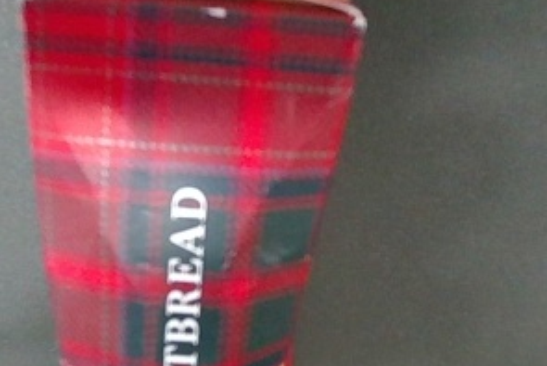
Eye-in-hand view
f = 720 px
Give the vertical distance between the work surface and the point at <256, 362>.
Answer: About 103 mm.
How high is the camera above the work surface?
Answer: About 186 mm.
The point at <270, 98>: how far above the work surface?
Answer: About 104 mm.
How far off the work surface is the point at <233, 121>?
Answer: About 105 mm.
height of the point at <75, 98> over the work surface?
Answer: About 105 mm.
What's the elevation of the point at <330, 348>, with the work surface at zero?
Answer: About 0 mm.
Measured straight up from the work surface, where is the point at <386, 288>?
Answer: About 0 mm.
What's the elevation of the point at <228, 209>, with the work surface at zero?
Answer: About 106 mm.
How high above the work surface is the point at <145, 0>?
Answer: About 104 mm.
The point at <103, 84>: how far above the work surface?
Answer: About 105 mm.
